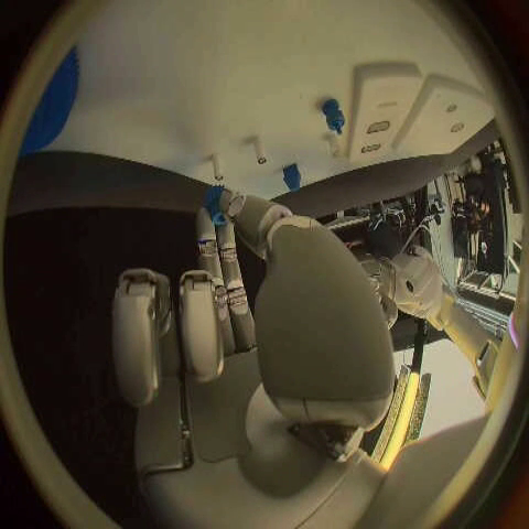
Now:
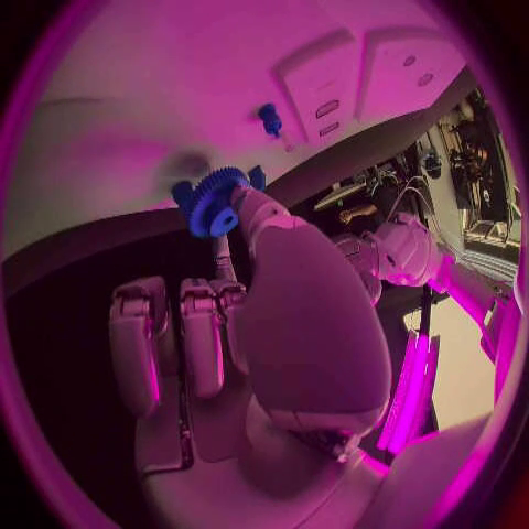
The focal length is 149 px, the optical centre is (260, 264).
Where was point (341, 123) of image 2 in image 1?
[381, 147]
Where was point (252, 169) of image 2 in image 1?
[289, 166]
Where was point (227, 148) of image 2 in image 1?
[281, 129]
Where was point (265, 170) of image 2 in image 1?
[300, 170]
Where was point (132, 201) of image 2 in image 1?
[160, 147]
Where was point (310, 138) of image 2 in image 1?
[352, 151]
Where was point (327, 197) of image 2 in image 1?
[331, 224]
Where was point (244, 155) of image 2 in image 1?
[290, 146]
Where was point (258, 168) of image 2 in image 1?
[294, 166]
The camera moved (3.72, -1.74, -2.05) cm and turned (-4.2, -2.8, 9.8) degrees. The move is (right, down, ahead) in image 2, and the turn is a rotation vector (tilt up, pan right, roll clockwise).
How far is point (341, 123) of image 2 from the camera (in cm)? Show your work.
Same point in image 1: (381, 147)
Lens distortion: too large to triangulate
Estimated depth ≈ 12.8 cm
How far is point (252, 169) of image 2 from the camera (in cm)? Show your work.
Same point in image 1: (289, 166)
Lens distortion: too large to triangulate
Estimated depth ≈ 18.3 cm
